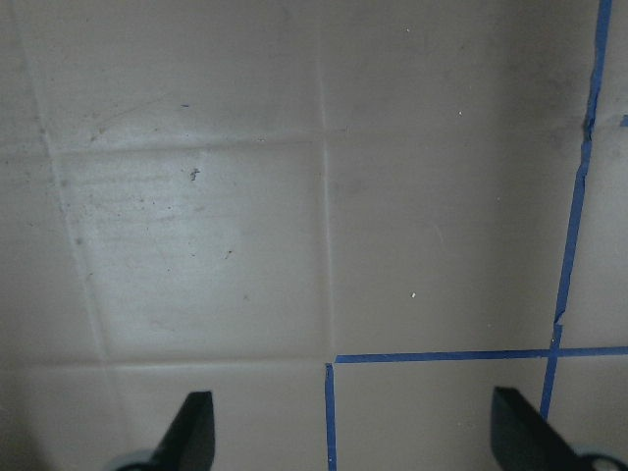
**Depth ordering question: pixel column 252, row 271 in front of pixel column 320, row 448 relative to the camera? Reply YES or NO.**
YES

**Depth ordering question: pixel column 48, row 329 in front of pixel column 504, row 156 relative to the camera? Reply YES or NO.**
NO

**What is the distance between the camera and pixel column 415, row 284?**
approximately 45.7 cm

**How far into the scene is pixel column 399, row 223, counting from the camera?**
approximately 43.5 cm

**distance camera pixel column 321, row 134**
approximately 41.0 cm

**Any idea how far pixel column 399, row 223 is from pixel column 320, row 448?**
approximately 29.4 cm

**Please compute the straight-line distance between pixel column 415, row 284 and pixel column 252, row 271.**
approximately 16.5 cm

